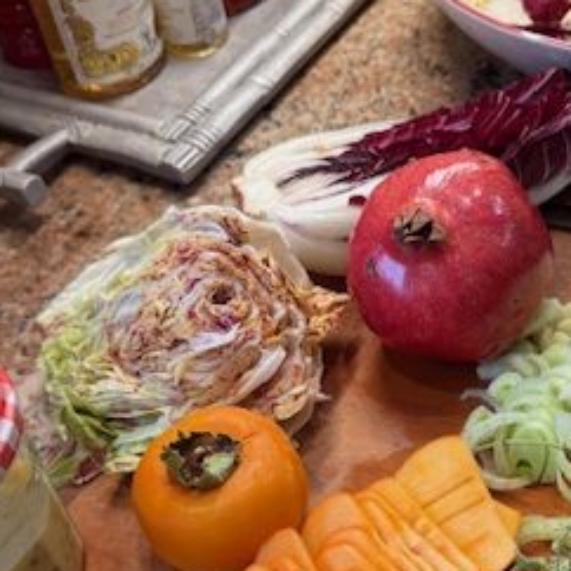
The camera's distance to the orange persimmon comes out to 713 mm.
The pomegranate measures 87 mm across.
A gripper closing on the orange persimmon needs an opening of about 68 mm.
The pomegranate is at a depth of 757 mm.
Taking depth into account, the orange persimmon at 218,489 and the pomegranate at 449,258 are 140 mm apart.
